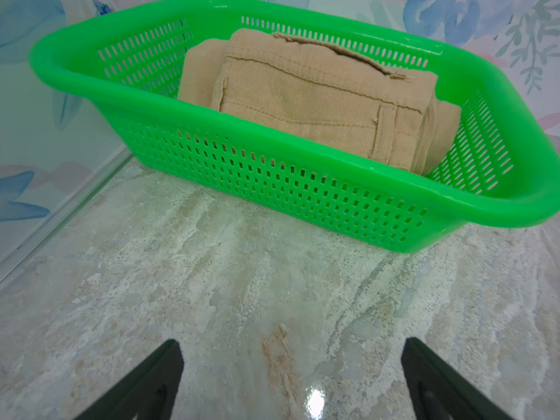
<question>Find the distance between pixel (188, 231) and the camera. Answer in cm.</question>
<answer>Around 20.7 cm.</answer>
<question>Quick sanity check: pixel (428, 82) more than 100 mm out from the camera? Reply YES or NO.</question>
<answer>YES.</answer>
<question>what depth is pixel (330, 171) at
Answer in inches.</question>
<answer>Around 5.1 in.</answer>
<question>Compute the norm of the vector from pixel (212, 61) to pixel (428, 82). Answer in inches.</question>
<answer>Around 8.3 in.</answer>
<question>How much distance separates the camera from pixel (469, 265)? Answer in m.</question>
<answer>Around 0.189 m.</answer>
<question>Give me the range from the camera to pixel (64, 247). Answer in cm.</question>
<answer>Around 20.1 cm.</answer>
